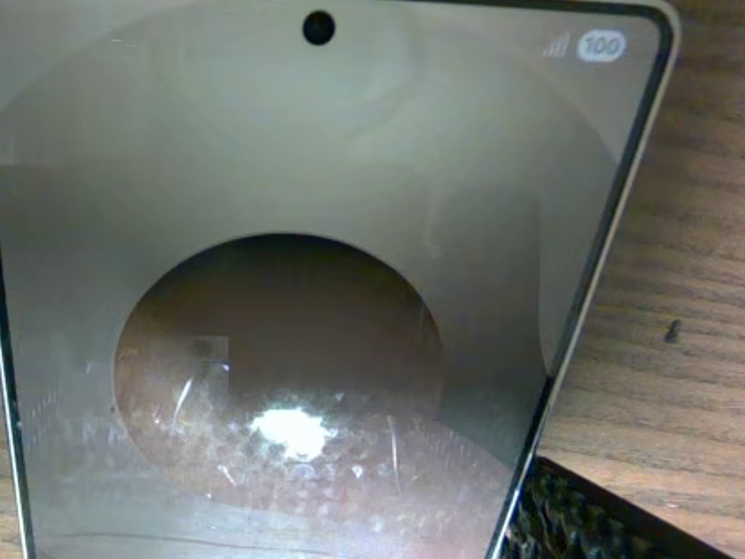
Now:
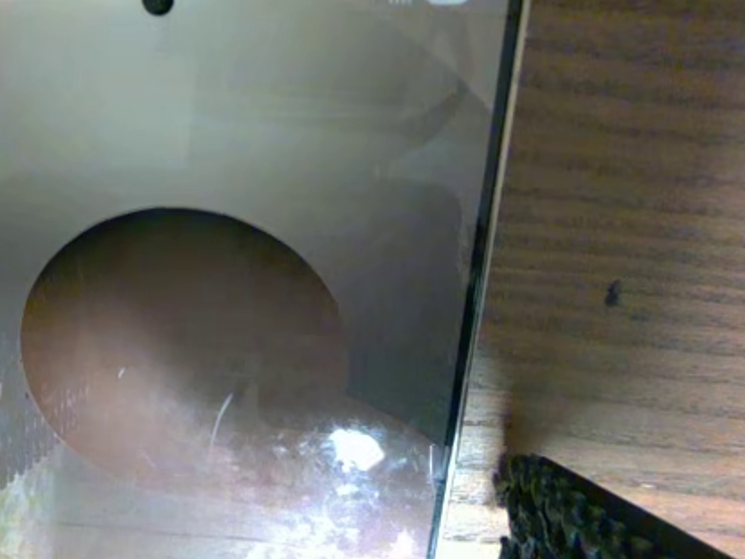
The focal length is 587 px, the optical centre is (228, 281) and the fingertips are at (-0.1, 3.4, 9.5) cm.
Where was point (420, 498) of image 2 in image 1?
[483, 517]
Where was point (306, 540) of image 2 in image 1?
[369, 554]
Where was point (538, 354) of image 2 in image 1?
[596, 384]
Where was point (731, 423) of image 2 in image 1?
out of view
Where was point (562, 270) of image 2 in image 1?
[631, 308]
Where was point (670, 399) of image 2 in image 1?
[704, 428]
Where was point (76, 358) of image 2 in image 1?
[170, 374]
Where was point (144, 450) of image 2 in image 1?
[226, 465]
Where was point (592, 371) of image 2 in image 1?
[641, 400]
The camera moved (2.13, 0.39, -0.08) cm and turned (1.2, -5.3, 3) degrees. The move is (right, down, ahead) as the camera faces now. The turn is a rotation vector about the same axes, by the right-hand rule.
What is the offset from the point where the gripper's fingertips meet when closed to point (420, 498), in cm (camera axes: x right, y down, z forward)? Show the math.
Same point in image 1: (483, 517)
Lens distortion: small
With the camera's turn undone = (483, 517) rotated by (-1.2, 5.3, -3) degrees = (566, 527)
Shift in x = 566 - 420 = 146 px
Pixels from centre = 566 - 228 = 338 px
Depth = (focal length · move right - pixels from centre · move ahead) / shift = (587 · 2.13 - 338 · (-0.08)) / 146 = (1250.31 - (-27.04)) / 146 = 1277.35 / 146 = 8.7 cm
Right of the camera = (x - centre x) · depth / focal length = (420 - 228) · 8.7 / 587 = 2.8 cm
Down from the camera = (y - centre y) · depth / focal length = (498 - 281) · 8.7 / 587 = 3.2 cm
From the fingertips = (right, down, depth) - fingertips = (2.8, 3.2, 8.7) - (-0.1, 3.4, 9.5) = (2.9, -0.2, -0.8) cm
Is that point where the fingertips would close? maybe
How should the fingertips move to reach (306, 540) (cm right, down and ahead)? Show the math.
Same point in image 1: (369, 554)
Lens distortion: small
With the camera's turn undone = (369, 554) rotated by (-1.2, 5.3, -3) degrees = (445, 568)
Shift in x = 445 - 306 = 139 px
Pixels from centre = 445 - 228 = 217 px
Depth = (focal length · move right - pixels from centre · move ahead) / shift = (587 · 2.13 - 217 · (-0.08)) / 139 = (1250.31 - (-17.36)) / 139 = 1267.67 / 139 = 9.1 cm
Right of the camera = (x - centre x) · depth / focal length = (306 - 228) · 9.1 / 587 = 1.2 cm
Down from the camera = (y - centre y) · depth / focal length = (540 - 281) · 9.1 / 587 = 4.0 cm
From the fingertips = (right, down, depth) - fingertips = (1.2, 4.0, 9.1) - (-0.1, 3.4, 9.5) = (1.3, 0.6, -0.4) cm
Is that point where the fingertips would close? yes
